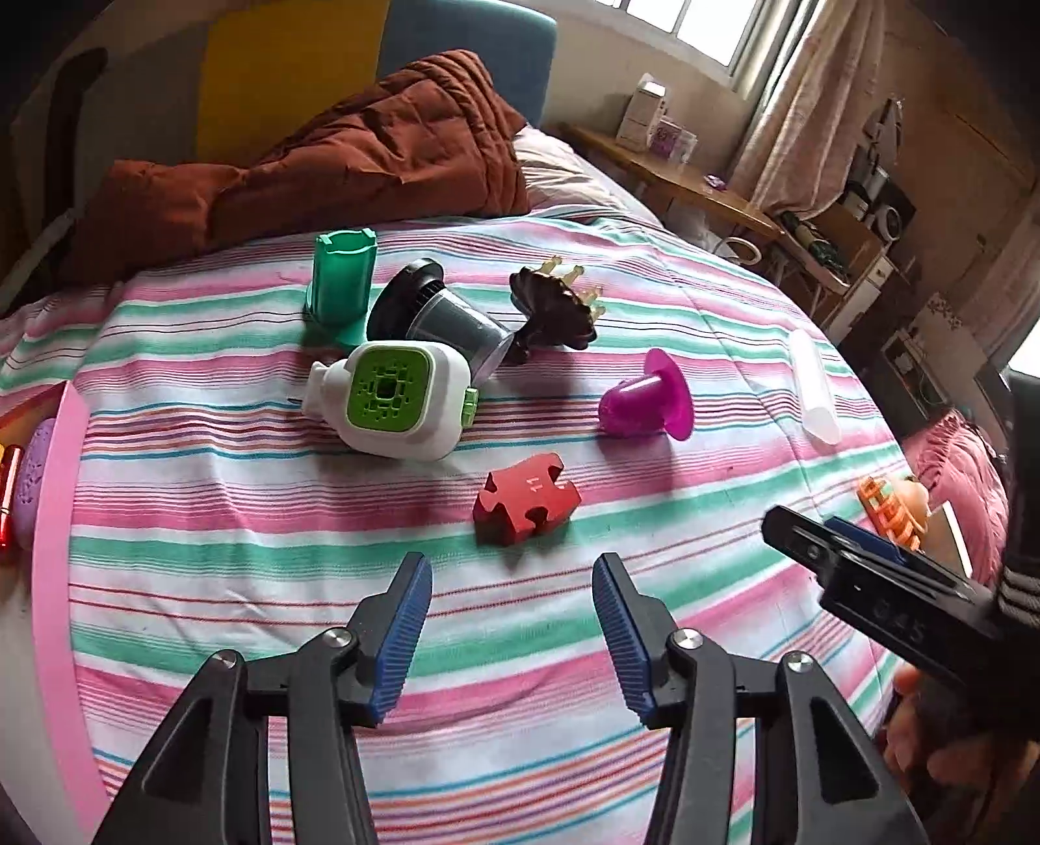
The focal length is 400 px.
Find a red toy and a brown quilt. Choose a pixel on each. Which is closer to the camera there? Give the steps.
Red toy: at (521, 500), depth ≈ 17.3 cm
Brown quilt: at (420, 145), depth ≈ 30.6 cm
Compare the depths: 17.3 < 30.6
Answer: red toy
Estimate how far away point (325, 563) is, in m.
0.147
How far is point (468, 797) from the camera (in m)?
0.106
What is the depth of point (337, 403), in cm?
16.0
